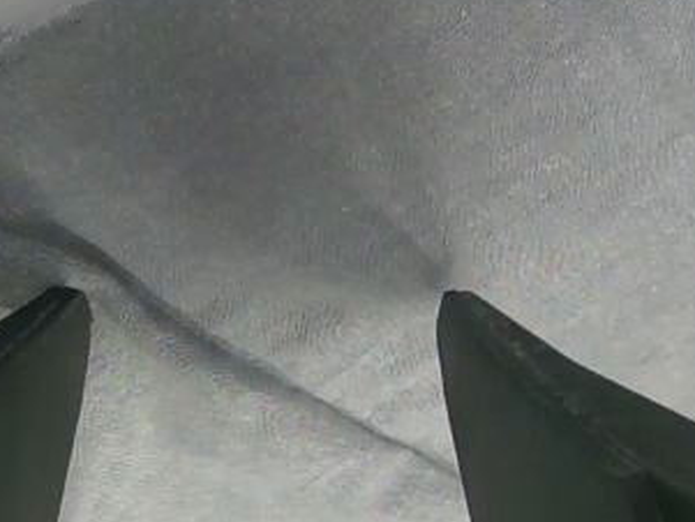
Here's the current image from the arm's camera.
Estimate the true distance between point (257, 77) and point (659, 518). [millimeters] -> 74 mm.
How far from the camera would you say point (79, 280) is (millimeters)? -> 138 mm.
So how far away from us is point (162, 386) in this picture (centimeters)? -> 15.8 cm.
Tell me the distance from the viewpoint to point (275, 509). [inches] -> 7.4 in.
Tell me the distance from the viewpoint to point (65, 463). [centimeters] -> 13.4 cm.
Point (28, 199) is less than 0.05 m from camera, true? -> No.
